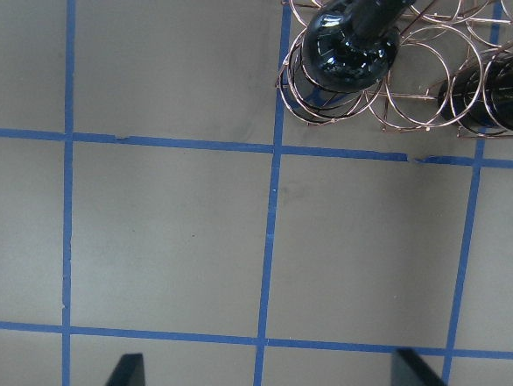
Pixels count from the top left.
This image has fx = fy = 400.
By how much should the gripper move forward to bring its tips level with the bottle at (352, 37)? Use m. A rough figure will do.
0.13
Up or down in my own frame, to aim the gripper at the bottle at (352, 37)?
up
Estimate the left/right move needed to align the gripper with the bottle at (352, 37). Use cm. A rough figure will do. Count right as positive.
7
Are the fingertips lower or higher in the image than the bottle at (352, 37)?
lower
